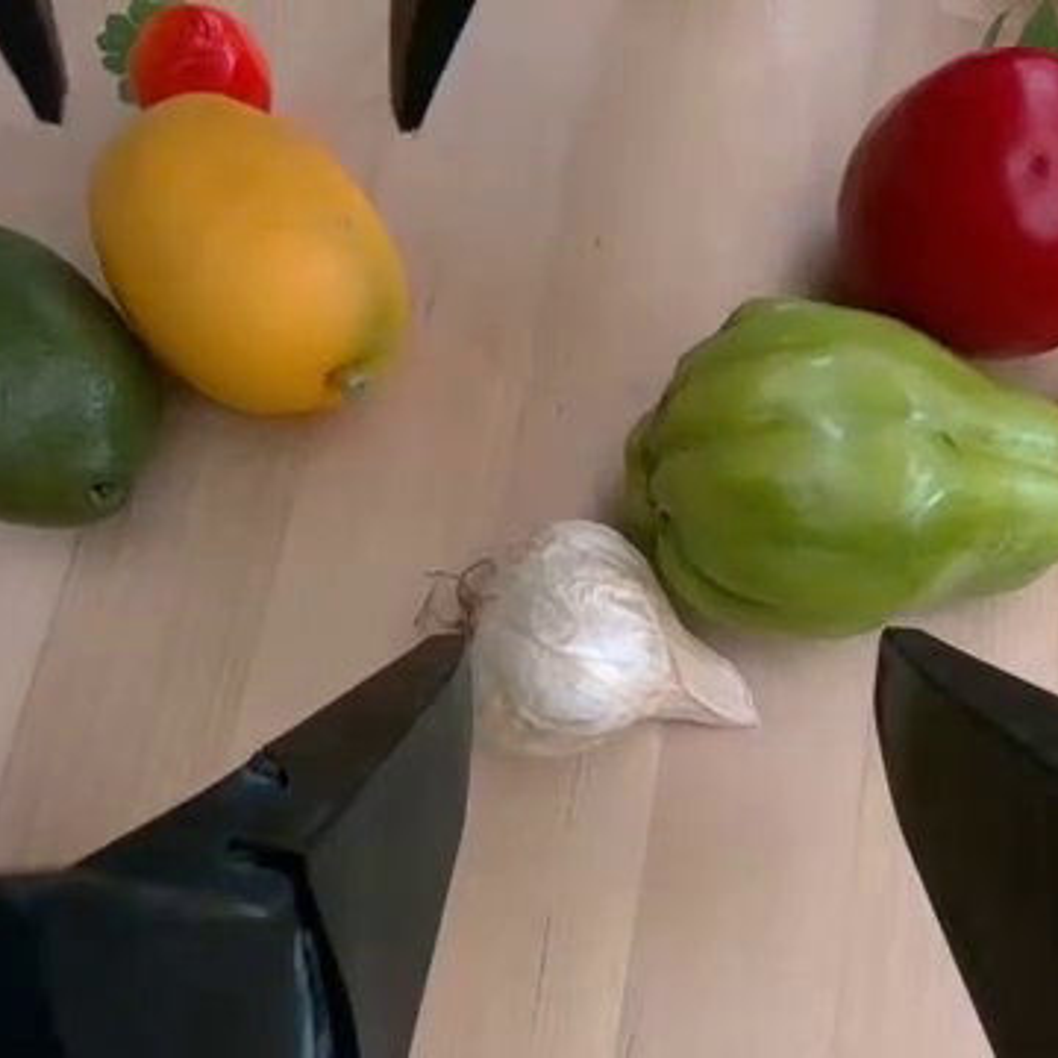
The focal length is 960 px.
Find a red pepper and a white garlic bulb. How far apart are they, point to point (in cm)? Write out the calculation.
Red pepper: pixel (1003, 192), depth ≈ 19.4 cm
White garlic bulb: pixel (577, 633), depth ≈ 18.1 cm
Gap across the image ≈ 12.4 cm
Depth gap = 19.4 - 18.1 = 1.3 cm
Total distance = √(gap across the image² + depth gap²) = √(12.4² + 1.3²) = 12.5 cm
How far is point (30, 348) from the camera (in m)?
0.184
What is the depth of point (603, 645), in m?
0.181
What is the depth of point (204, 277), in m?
0.184
